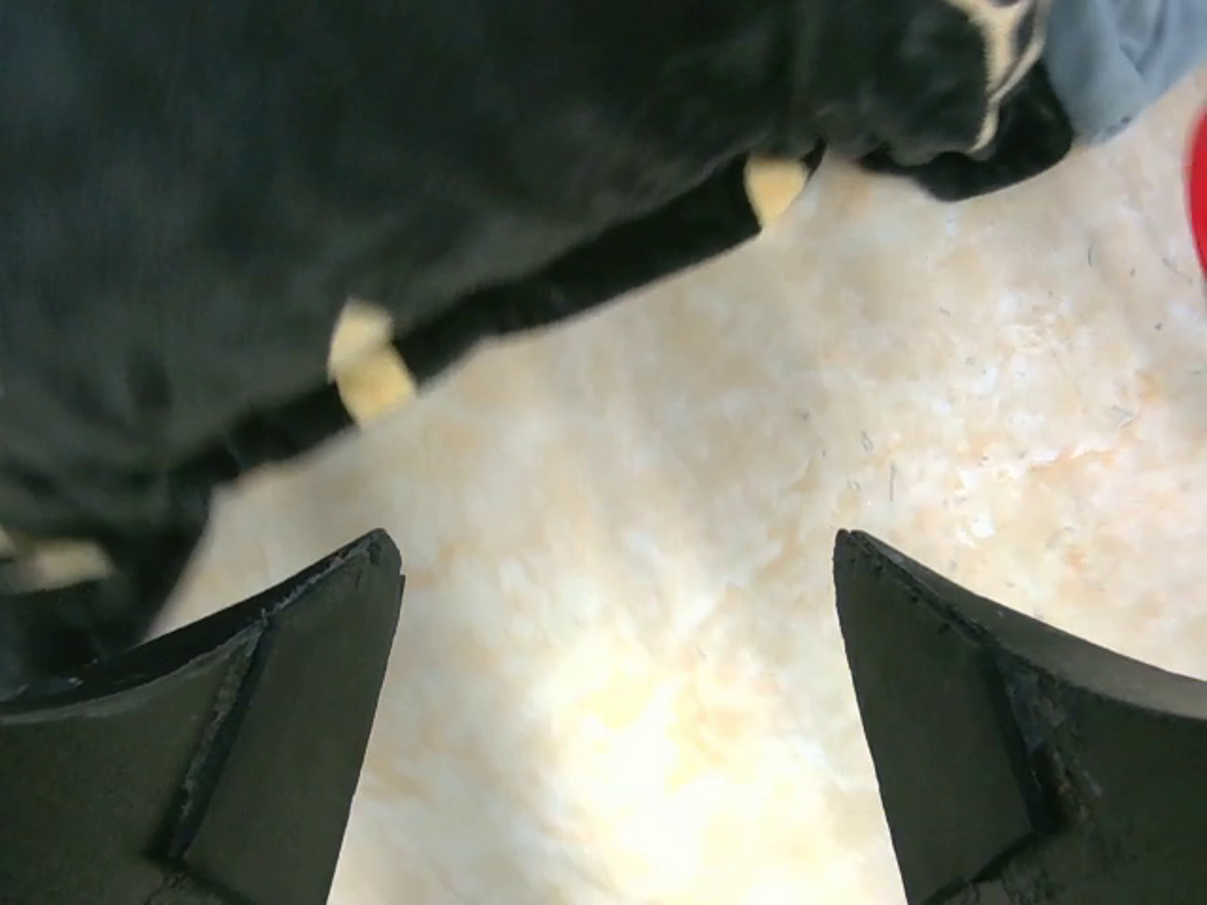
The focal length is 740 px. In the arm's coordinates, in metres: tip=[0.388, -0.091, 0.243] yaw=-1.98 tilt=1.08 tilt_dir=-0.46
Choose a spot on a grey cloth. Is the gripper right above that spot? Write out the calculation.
Grey cloth: pixel (1117, 55)
Going straight down, the gripper lands at: (582, 584)
Gap right in the picture: about 0.280 m
Gap up in the picture: about 0.276 m
Picture right, in the arm's axes = (cos(yaw), sin(yaw)) = (cos(-1.98), sin(-1.98)) = (-0.398, -0.917)
Picture up, in the arm's axes = (-sin(yaw), cos(yaw)) = (0.917, -0.398)
Move = gap right * picture right + gap up * picture up = 0.280 * (-0.398, -0.917) + 0.276 * (0.917, -0.398) = (0.142, -0.367) m
Target = tip + move = (0.388, -0.091) + (0.142, -0.367) = (0.530, -0.458) m
Length of the move = sqrt(0.142^2 + (-0.367)^2) = 0.394 m
Lined up (within 0.02 m)? 0.394 >= 0.02, so no
